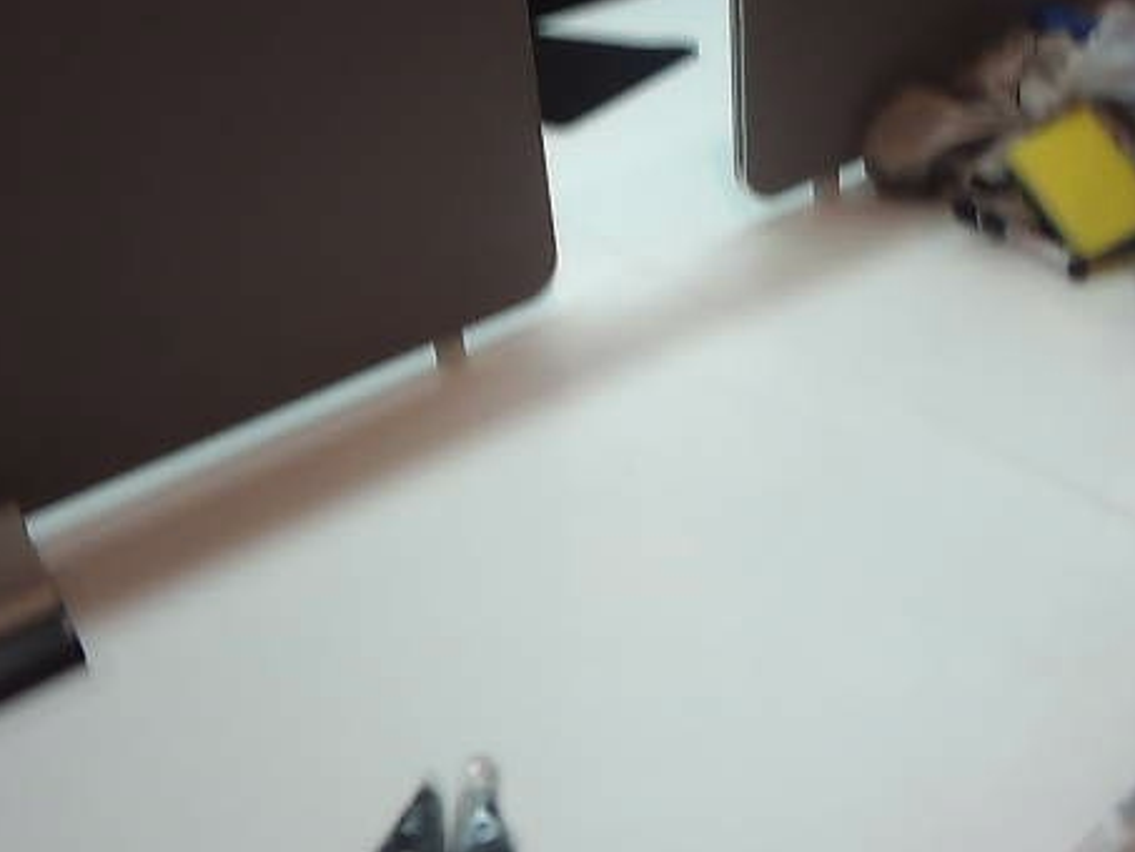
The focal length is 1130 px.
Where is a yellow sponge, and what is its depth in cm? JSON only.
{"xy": [1083, 181], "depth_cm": 88.7}
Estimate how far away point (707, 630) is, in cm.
61.7
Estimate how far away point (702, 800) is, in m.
0.53
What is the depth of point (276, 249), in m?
0.75
